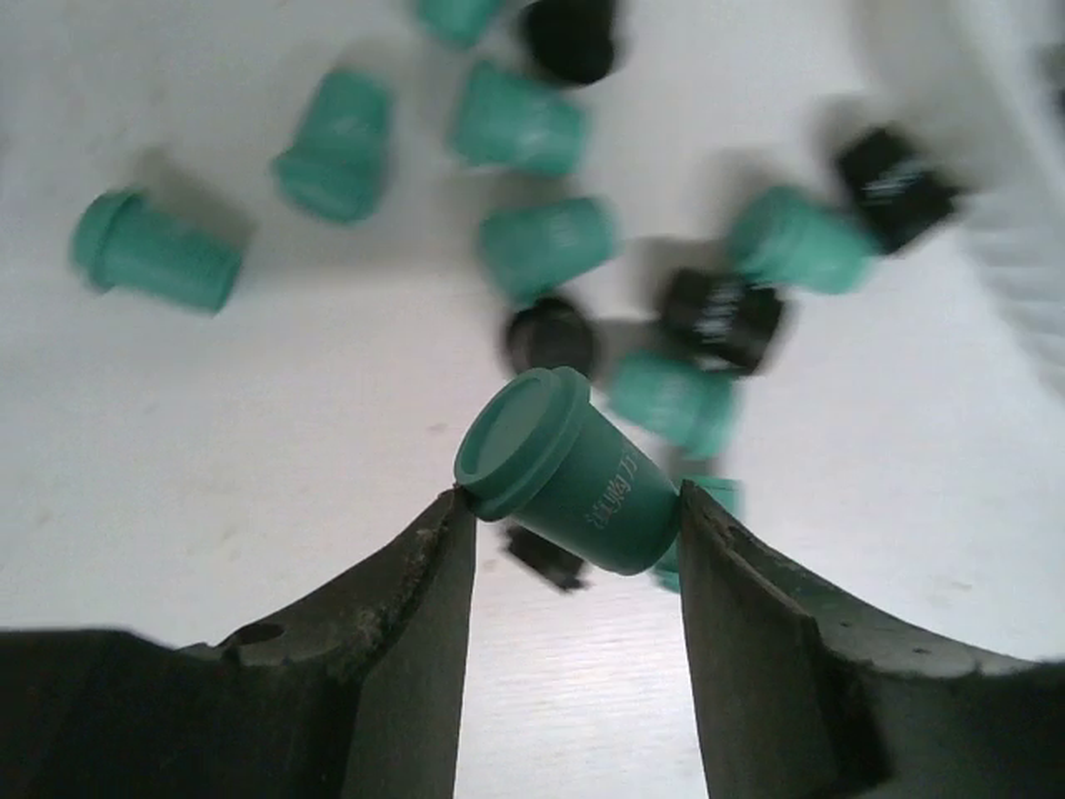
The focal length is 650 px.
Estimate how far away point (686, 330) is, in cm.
22.9
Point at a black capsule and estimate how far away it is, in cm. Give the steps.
Pixel: (726, 317)
Opposite edges: (666, 289), (775, 339)
Span in pixels = sqrt((775 - 666)^2 + (339 - 289)^2) = 120 px
Real span: about 4.0 cm
Depth = focal length * real span / span in pixels = 650 * 4.0 / 120 = 21.7 cm
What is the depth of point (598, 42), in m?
0.21
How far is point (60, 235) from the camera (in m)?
0.23
